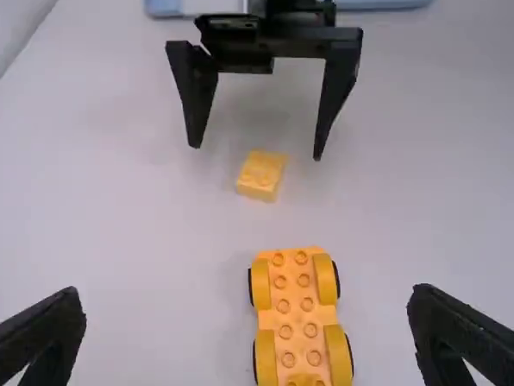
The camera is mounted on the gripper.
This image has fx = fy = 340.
Question: How much more must the gripper move forward for its fingers to be level with the curved yellow block at (327, 284)? In cm, please.
Answer: about 9.6 centimeters

Question: Is the target, the curved yellow block at (327, 284), left or right of where the fingers are?
Answer: right

